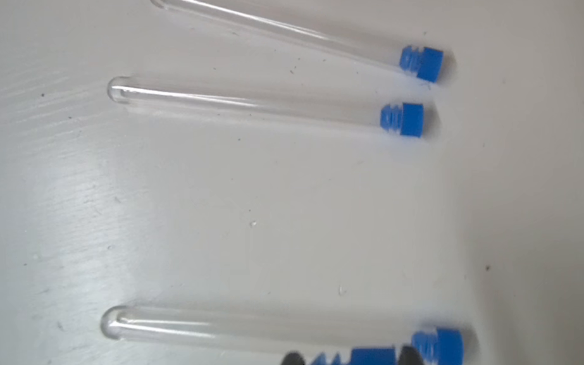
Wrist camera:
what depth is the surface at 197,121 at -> I'd estimate 229 mm.
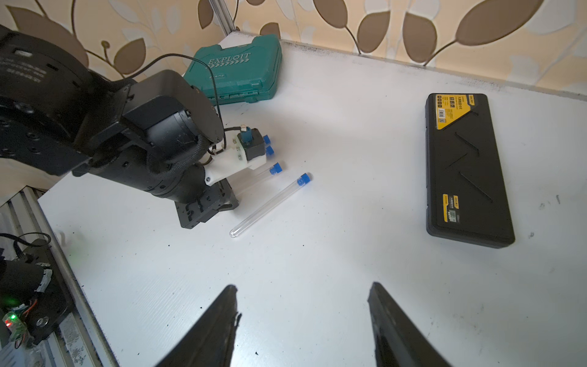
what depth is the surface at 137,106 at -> I'd estimate 175 mm.
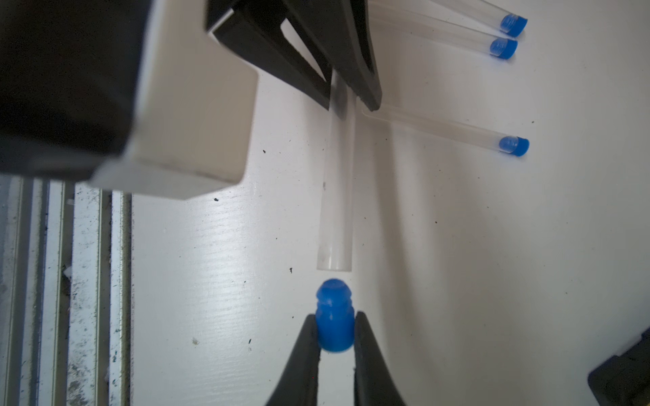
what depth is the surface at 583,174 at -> I'd estimate 235 mm.
